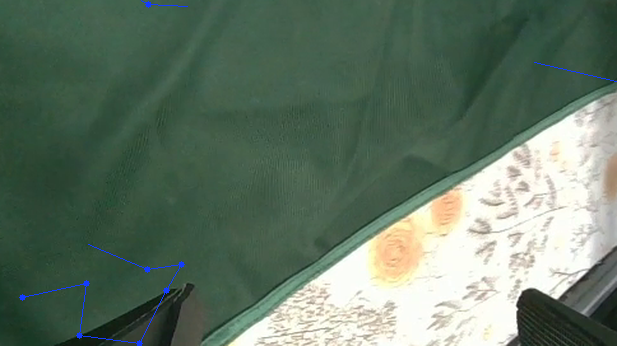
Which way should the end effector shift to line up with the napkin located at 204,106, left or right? Left.
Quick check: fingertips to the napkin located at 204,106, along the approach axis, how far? 7.0 centimetres.
